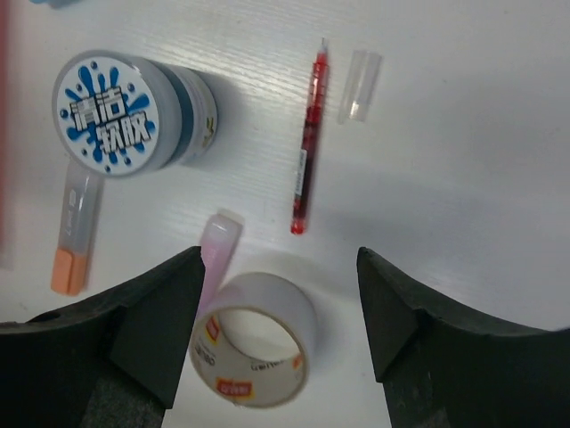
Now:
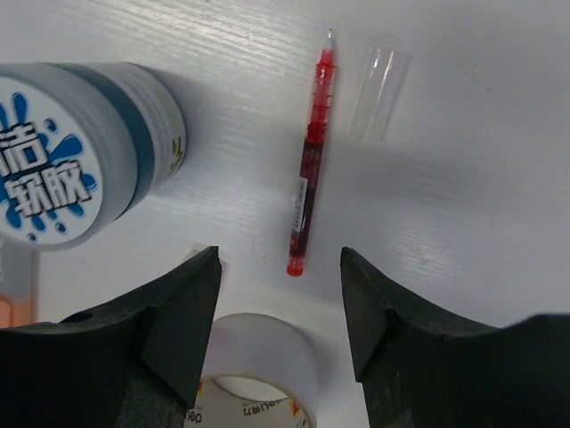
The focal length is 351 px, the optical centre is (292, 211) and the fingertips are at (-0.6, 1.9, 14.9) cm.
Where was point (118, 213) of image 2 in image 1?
[165, 160]
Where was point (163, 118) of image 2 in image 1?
[202, 100]
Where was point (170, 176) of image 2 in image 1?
[203, 149]
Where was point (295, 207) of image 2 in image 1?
[297, 174]
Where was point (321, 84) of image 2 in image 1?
[317, 77]
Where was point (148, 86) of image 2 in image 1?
[194, 79]
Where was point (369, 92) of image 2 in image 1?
[352, 83]
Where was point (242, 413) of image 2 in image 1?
[250, 368]
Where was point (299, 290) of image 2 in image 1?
[301, 249]
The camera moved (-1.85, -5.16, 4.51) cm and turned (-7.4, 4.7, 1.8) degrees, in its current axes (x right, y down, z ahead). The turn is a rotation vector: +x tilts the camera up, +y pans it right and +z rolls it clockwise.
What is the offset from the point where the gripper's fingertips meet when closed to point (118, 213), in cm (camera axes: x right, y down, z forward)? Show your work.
Same point in image 1: (165, 160)
Lens distortion: small
With the camera's turn undone = (165, 160) rotated by (7.4, -4.7, -1.8) degrees = (125, 115)
Parallax in y = 115 − 213 = -98 px
Pixels from centre = 115 − 211 = -96 px
Depth = (focal length × move down − pixels from centre × move ahead) ÷ parallax = (351 × (-5.16) − (-96) × 4.51) ÷ (-98) = (-1811.16 − (-432.96)) ÷ (-98) = -1378.2 ÷ (-98) = 14.1 cm
Right of the camera = (x − centre x) × depth ÷ focal length = (118 − 292) × 14.1 ÷ 351 = -7.0 cm
Down from the camera = (y − centre y) × depth ÷ focal length = (213 − 211) × 14.1 ÷ 351 = 0.1 cm
From the fingertips = (right, down, depth) − fingertips = (-7.0, 0.1, 14.1) − (-0.6, 1.9, 14.9) = (-6.4, -1.8, -0.8) cm
Is that point where the fingertips would close? no
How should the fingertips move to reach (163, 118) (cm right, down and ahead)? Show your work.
Same point in image 1: (202, 100)
Lens distortion: small
With the camera's turn undone = (202, 100) rotated by (7.4, -4.7, -1.8) degrees = (160, 48)
Parallax in y = 48 − 118 = -70 px
Pixels from centre = 48 − 211 = -163 px
Depth = (focal length × move down − pixels from centre × move ahead) ÷ parallax = (351 × (-5.16) − (-163) × 4.51) ÷ (-70) = (-1811.16 − (-735.13)) ÷ (-70) = -1076.03 ÷ (-70) = 15.4 cm
Right of the camera = (x − centre x) × depth ÷ focal length = (163 − 292) × 15.4 ÷ 351 = -5.7 cm
Down from the camera = (y − centre y) × depth ÷ focal length = (118 − 211) × 15.4 ÷ 351 = -4.1 cm
From the fingertips = (right, down, depth) − fingertips = (-5.7, -4.1, 15.4) − (-0.6, 1.9, 14.9) = (-5.1, -6.0, 0.5) cm
Is that point where the fingertips would close? no
